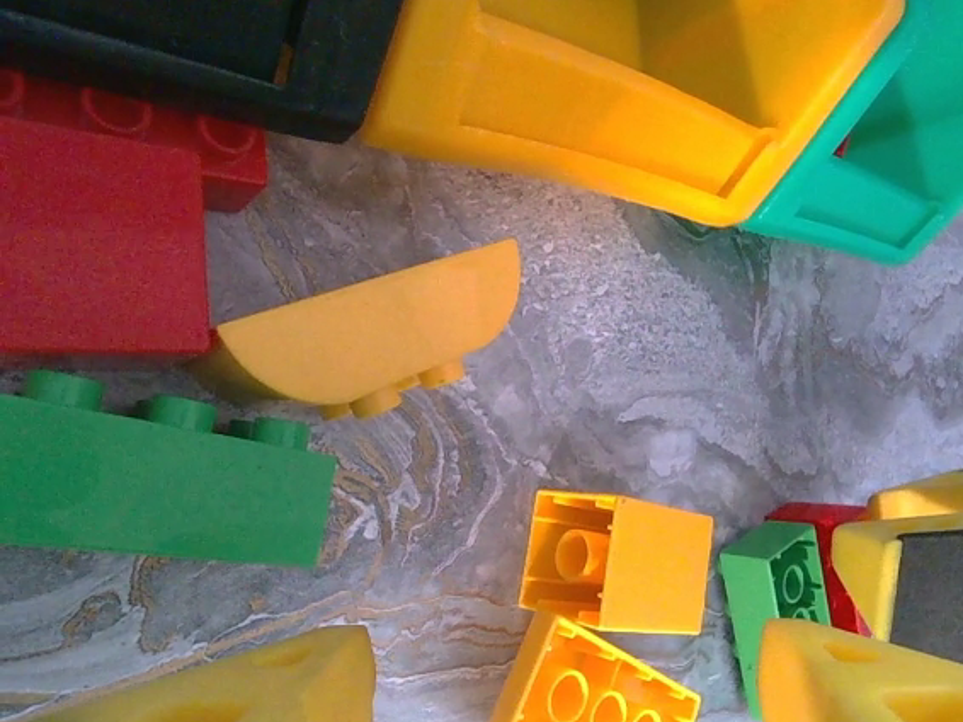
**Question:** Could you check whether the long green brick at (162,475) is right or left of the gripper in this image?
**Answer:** left

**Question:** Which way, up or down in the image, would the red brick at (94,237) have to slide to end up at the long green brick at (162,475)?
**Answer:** down

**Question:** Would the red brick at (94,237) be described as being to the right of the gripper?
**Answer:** no

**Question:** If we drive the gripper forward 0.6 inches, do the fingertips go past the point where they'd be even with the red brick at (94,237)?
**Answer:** no

